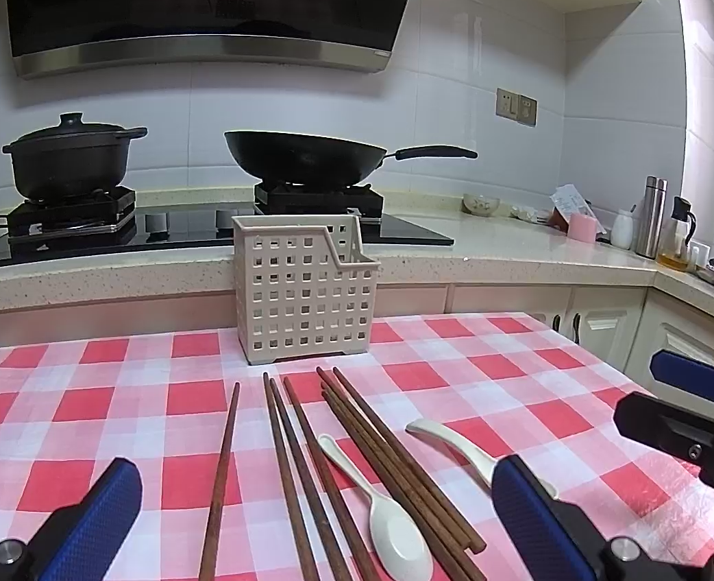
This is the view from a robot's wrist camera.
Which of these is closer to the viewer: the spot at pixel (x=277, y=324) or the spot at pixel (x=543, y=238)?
The spot at pixel (x=277, y=324).

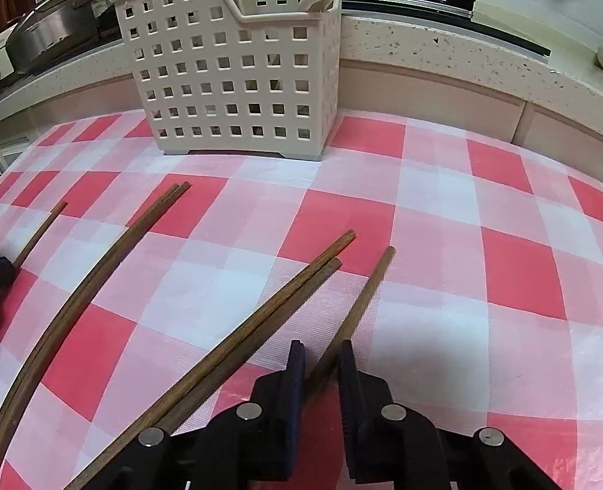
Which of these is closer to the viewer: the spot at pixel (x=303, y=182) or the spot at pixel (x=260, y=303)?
The spot at pixel (x=260, y=303).

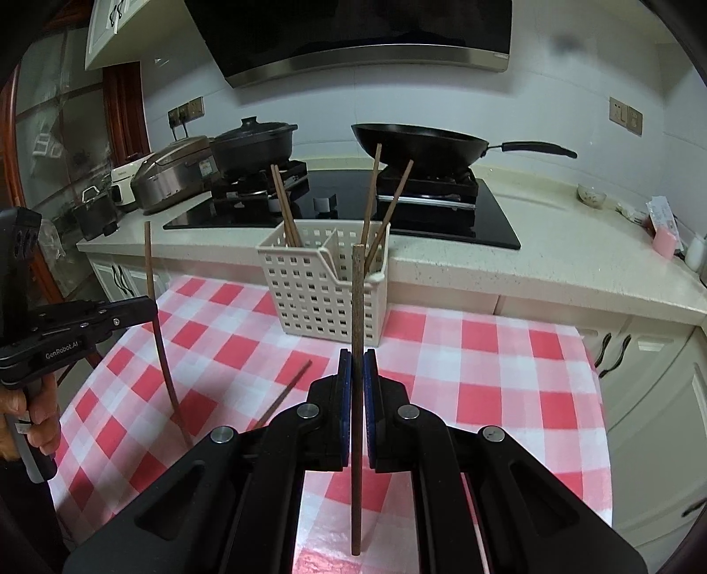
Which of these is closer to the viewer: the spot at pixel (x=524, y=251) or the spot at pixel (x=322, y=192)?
The spot at pixel (x=524, y=251).

